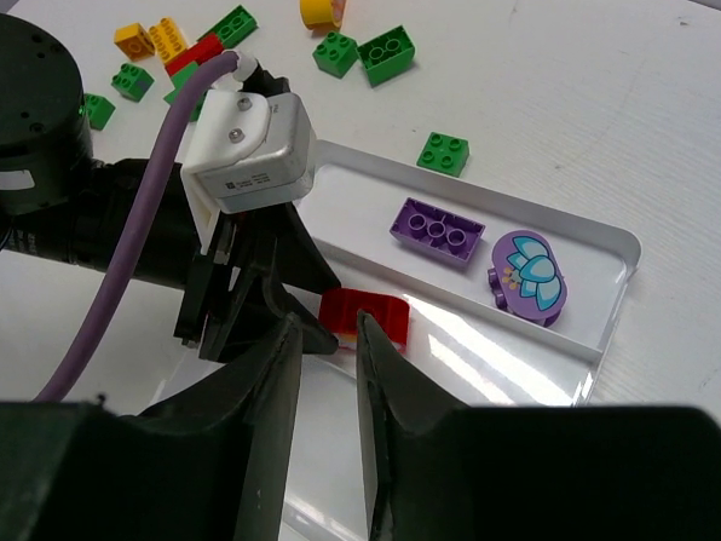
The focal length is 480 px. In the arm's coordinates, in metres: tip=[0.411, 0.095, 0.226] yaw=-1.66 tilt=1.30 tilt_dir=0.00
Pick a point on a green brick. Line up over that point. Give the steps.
Green brick: pixel (387, 56)
Where the gripper would land: (419, 406)
Error right in the image ≈ -0.011 m
Error up in the image ≈ 0.307 m
Image right, in the arm's axes = (cos(yaw), sin(yaw)) = (cos(-1.66), sin(-1.66)) = (-0.089, -0.996)
Image up, in the arm's axes = (-sin(yaw), cos(yaw)) = (0.996, -0.089)
Move = error right × image right + error up × image up = -0.011 × (-0.089, -0.996) + 0.307 × (0.996, -0.089) = (0.307, -0.016) m
Goal = tip + move = (0.411, 0.095) + (0.307, -0.016) = (0.718, 0.079) m
Length of the move = √(0.307² + (-0.016)²) = 0.307 m
Lined up to begin with (within 0.02 m)? 0.307 ≥ 0.02, so no
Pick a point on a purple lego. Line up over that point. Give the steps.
Purple lego: pixel (425, 228)
Where the gripper would land: (419, 406)
Error right in the image ≈ 0.014 m
Error up in the image ≈ 0.126 m
Image right, in the arm's axes = (cos(yaw), sin(yaw)) = (cos(-1.66), sin(-1.66)) = (-0.089, -0.996)
Image up, in the arm's axes = (-sin(yaw), cos(yaw)) = (0.996, -0.089)
Move = error right × image right + error up × image up = 0.014 × (-0.089, -0.996) + 0.126 × (0.996, -0.089) = (0.124, -0.025) m
Goal = tip + move = (0.411, 0.095) + (0.124, -0.025) = (0.535, 0.070) m
Length of the move = √(0.124² + (-0.025)²) = 0.126 m
Lined up to begin with (within 0.02 m)? 0.126 ≥ 0.02, so no
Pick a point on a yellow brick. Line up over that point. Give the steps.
Yellow brick: pixel (322, 10)
Where the gripper would land: (419, 406)
Error right in the image ≈ -0.071 m
Error up in the image ≈ 0.365 m
Image right, in the arm's axes = (cos(yaw), sin(yaw)) = (cos(-1.66), sin(-1.66)) = (-0.089, -0.996)
Image up, in the arm's axes = (-sin(yaw), cos(yaw)) = (0.996, -0.089)
Move = error right × image right + error up × image up = -0.071 × (-0.089, -0.996) + 0.365 × (0.996, -0.089) = (0.370, 0.038) m
Goal = tip + move = (0.411, 0.095) + (0.370, 0.038) = (0.781, 0.133) m
Length of the move = √(0.370² + 0.038²) = 0.372 m
Lined up to begin with (within 0.02 m)? 0.372 ≥ 0.02, so no
